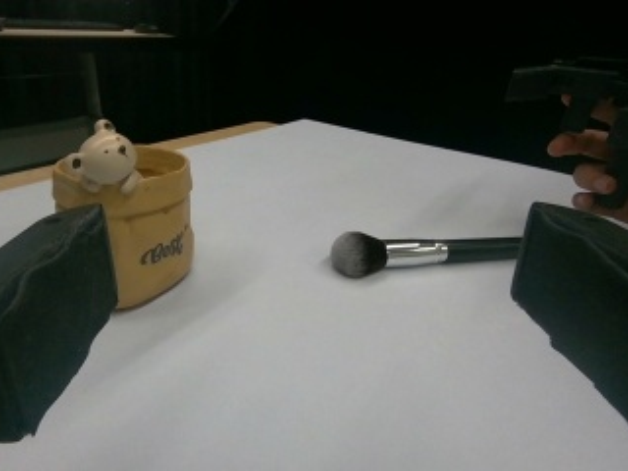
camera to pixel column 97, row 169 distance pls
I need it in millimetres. The depth is 197 mm.
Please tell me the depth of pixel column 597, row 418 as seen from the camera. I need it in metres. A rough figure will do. Around 0.21 m.
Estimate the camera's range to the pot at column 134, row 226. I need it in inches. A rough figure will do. Roughly 9 in.
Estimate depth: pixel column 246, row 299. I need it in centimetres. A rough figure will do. Around 26 cm.
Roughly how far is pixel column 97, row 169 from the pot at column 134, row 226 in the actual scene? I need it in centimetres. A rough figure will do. I'd say 4 cm.
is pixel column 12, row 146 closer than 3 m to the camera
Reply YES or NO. YES
